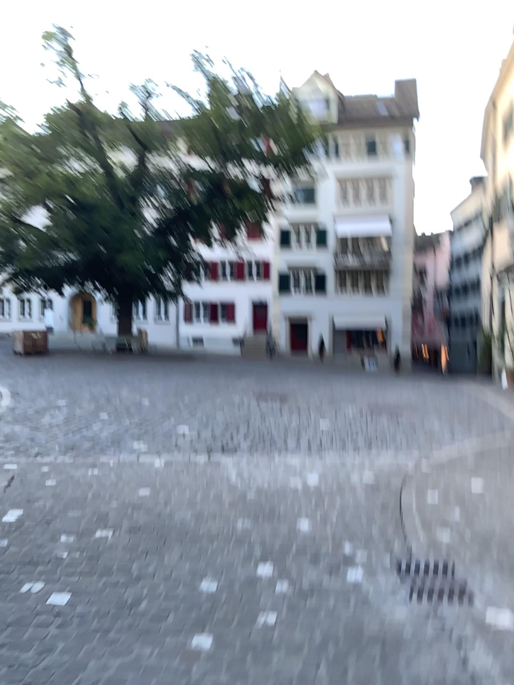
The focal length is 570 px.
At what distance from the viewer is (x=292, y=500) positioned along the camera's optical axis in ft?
14.1

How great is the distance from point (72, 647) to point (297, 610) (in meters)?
1.03

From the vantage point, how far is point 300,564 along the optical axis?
10.7 feet

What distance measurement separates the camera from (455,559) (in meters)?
3.33

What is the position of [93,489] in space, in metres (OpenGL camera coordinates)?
(-1.27, -1.21, -4.47)

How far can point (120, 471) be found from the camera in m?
4.98

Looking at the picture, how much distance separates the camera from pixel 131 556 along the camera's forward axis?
3287mm

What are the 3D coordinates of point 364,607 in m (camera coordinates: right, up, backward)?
(0.53, -1.33, -2.78)

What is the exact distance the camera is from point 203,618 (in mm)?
2641

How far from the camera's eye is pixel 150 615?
2654 mm

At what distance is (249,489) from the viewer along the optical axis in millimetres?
4551

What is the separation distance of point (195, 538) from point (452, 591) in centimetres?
153

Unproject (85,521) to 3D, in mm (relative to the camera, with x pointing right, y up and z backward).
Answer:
(-1132, -1242, -3797)

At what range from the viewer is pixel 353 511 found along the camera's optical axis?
4094 mm

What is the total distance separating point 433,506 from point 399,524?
17.3 inches
